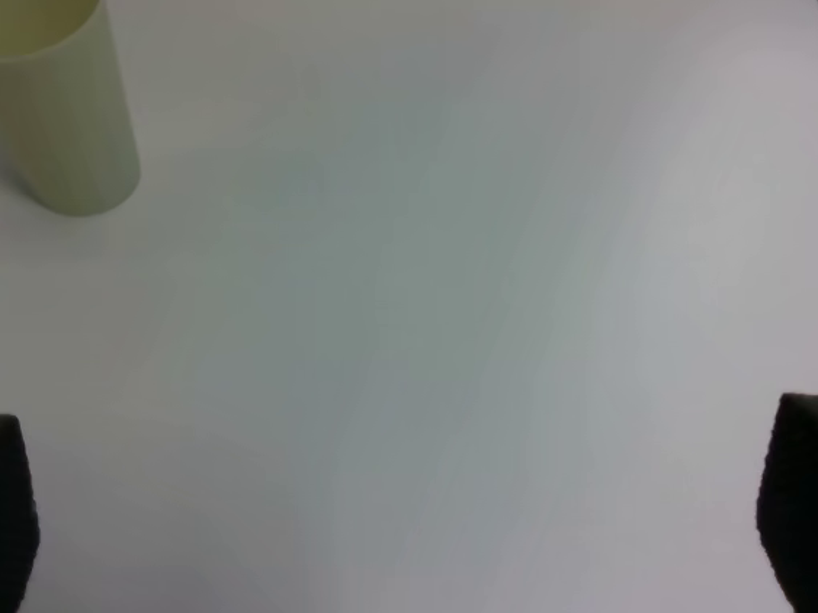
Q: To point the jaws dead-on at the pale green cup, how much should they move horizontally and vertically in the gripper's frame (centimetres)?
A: left: 15.7; up: 2.1
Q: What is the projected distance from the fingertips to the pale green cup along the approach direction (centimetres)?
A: 31.9
